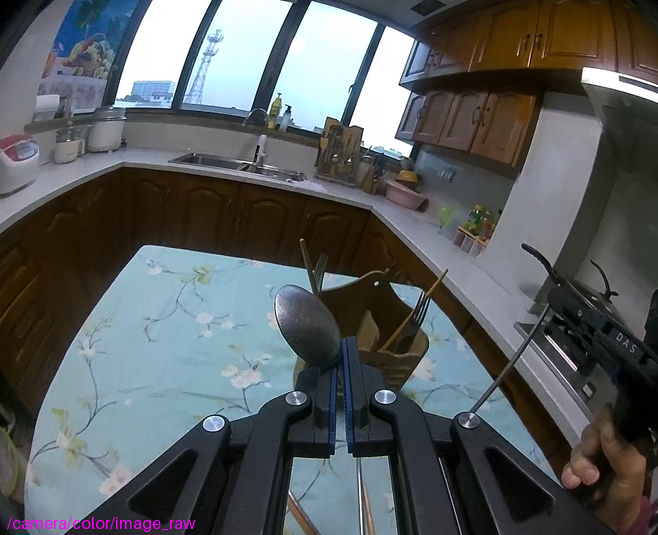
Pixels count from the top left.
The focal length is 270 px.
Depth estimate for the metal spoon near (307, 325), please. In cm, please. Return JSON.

{"answer_cm": 10}

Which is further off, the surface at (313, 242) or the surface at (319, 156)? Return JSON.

{"answer": "surface at (319, 156)"}

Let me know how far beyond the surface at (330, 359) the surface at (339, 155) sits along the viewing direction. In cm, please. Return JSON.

{"answer_cm": 170}

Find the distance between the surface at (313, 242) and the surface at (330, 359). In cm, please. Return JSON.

{"answer_cm": 139}

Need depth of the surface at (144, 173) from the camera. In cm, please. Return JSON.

{"answer_cm": 115}

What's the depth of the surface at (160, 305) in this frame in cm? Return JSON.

{"answer_cm": 41}

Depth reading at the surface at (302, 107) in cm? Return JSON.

{"answer_cm": 171}

